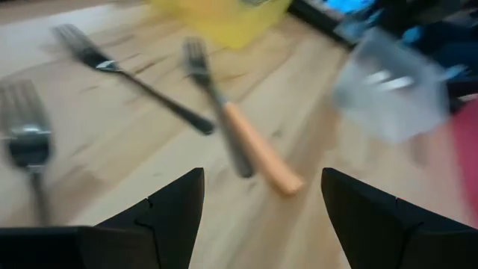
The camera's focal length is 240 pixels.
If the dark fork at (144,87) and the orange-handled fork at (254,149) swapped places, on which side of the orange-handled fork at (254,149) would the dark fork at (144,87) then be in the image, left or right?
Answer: Right.
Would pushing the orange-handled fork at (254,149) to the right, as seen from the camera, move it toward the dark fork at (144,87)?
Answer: No.
